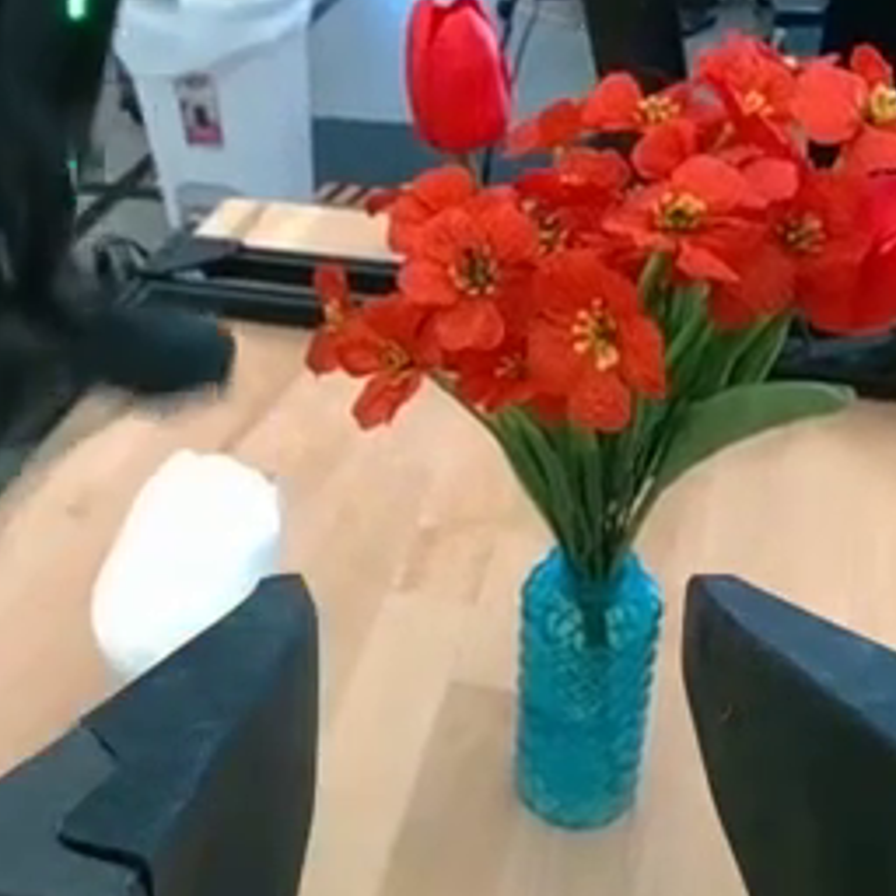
What is the direct line distance between the blue vase at (589, 621) and the broad green leaf at (761, 404) (inches)?
Answer: 5.3 inches
What distance separates the broad green leaf at (761, 404) from the camera (inches)?
Answer: 12.7 inches
teleop here, will the blue vase at (589, 621) fit between the pads at 4 inches open? Write 1 for yes and 0 for no.
Answer: 1
Tell me the distance from the camera to the blue vase at (589, 621). Use inches.
Answer: 16.9 inches
What is the depth value of the red flower at (460, 71) (inches)?
Answer: 13.0 inches
